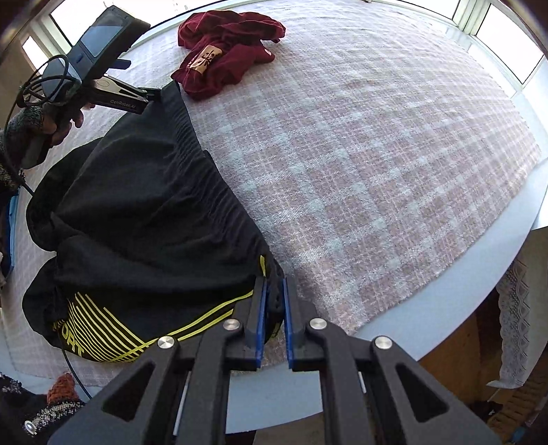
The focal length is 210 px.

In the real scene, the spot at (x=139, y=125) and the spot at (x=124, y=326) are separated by 22.2 centimeters, point to point.
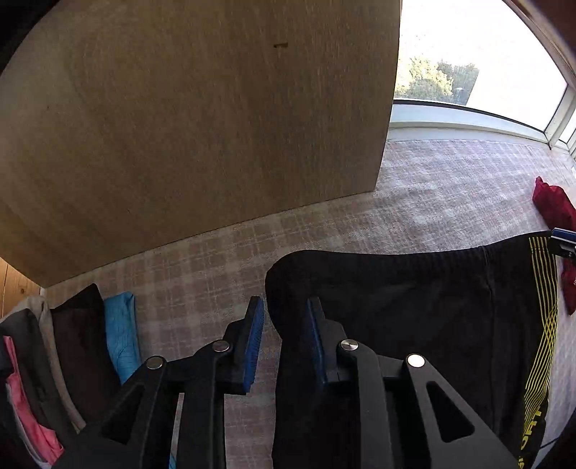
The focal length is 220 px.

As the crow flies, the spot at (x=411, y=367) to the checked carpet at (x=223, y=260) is 19.4 centimeters.
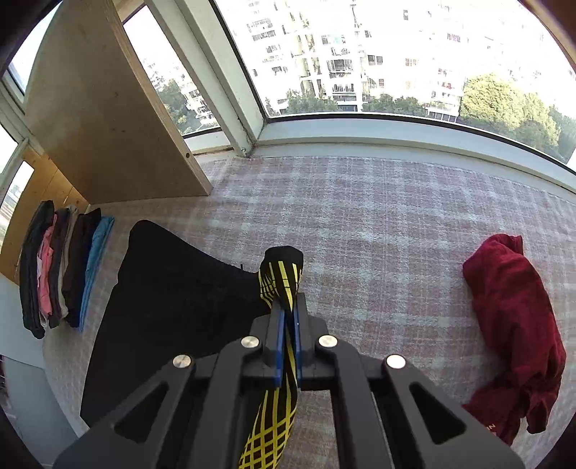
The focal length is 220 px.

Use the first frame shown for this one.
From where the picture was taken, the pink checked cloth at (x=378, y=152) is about 19.3 centimeters away.
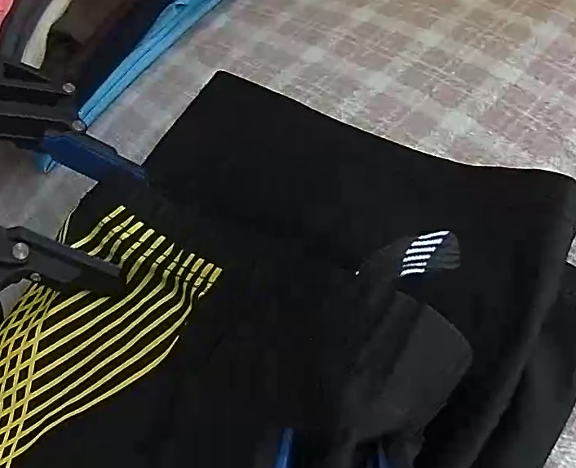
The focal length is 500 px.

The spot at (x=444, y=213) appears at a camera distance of 17.6 centimeters.
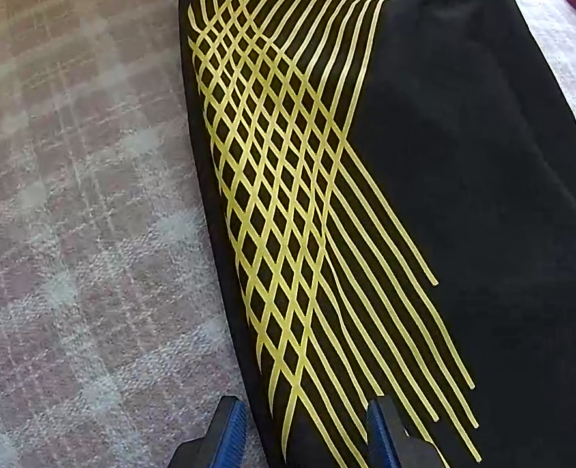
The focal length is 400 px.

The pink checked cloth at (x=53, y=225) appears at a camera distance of 14.5 centimeters.
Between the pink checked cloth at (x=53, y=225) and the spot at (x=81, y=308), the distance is 3.9 centimeters.
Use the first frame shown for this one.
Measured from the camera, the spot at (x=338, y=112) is 20.8 centimeters away.
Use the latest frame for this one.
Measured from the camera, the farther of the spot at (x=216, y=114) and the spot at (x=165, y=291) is the spot at (x=216, y=114).
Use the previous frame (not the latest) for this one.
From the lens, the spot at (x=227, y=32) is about 30.9 centimeters away.
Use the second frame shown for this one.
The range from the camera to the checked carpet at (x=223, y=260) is 21.9 centimeters.
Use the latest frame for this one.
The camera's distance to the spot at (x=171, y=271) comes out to 14.9 centimeters.
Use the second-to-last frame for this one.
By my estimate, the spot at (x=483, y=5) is 24.1 centimeters from the camera.
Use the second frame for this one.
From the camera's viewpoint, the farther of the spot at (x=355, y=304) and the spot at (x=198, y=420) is the spot at (x=355, y=304).
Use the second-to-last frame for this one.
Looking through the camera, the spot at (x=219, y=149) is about 23.6 centimeters away.
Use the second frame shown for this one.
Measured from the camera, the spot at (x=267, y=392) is 16.5 centimeters away.
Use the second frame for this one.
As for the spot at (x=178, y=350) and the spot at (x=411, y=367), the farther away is the spot at (x=178, y=350).
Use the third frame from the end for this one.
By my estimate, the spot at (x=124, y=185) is 32.6 centimeters from the camera.
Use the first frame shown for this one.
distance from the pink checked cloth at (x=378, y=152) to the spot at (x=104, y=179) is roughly 29.8 centimeters
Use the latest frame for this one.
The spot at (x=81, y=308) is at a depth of 13.6 centimeters.
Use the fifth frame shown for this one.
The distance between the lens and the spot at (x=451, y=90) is 20.4 centimeters.
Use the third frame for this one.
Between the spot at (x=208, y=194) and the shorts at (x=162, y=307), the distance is 16.8 centimeters.
